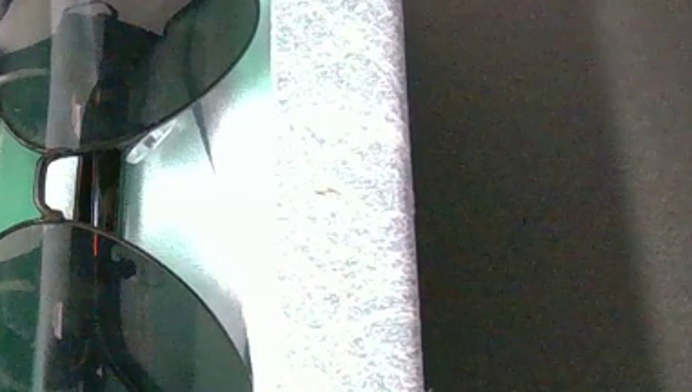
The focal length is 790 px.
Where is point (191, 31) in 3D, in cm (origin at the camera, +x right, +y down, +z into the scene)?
(-3.3, -3.5, 16.5)

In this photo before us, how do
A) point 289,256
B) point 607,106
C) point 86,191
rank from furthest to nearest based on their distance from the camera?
point 607,106
point 86,191
point 289,256

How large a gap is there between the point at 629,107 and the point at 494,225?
0.132ft

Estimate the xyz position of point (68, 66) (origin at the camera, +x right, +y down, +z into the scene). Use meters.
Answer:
(-0.056, -0.026, 0.158)

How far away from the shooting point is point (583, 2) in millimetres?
184

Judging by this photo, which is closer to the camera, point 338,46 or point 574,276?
point 338,46

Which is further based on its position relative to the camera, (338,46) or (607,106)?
(607,106)

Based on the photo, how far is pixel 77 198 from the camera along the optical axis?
0.507 feet

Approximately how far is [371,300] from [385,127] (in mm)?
21

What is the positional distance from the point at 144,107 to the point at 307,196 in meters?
0.079

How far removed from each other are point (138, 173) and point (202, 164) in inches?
0.52

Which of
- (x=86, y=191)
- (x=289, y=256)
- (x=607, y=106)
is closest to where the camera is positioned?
(x=289, y=256)

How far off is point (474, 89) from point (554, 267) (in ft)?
0.148

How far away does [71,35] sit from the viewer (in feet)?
0.524

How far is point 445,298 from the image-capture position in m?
0.172

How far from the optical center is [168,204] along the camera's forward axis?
161 mm

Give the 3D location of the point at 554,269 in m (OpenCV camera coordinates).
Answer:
(0.045, 0.016, 0.169)

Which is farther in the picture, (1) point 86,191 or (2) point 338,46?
(1) point 86,191

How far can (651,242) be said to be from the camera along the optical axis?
16.7 cm

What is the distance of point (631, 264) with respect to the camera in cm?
16.7

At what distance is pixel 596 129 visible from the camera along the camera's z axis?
176 mm

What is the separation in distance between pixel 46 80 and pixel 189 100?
2.8 cm

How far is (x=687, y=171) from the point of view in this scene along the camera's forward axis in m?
0.170
